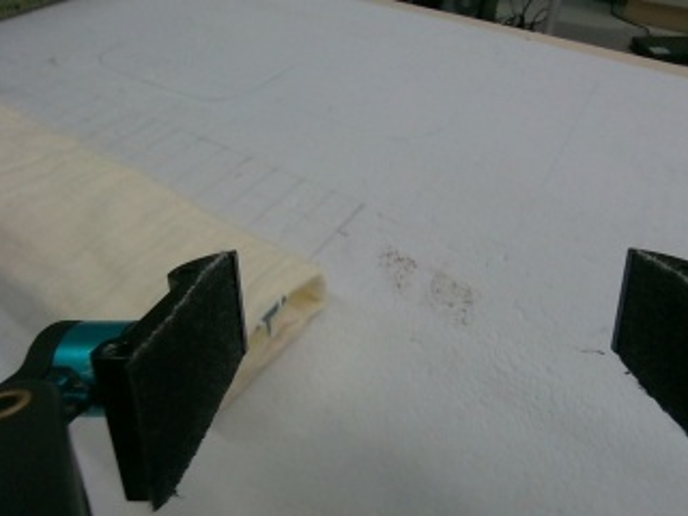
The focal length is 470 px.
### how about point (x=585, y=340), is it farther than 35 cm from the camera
Nope

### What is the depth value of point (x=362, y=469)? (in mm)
152 mm

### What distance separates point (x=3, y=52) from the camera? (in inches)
15.2 in

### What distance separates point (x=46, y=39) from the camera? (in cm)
40.2 cm

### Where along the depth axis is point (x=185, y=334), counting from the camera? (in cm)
8.0 cm

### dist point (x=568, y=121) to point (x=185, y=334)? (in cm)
29.4 cm

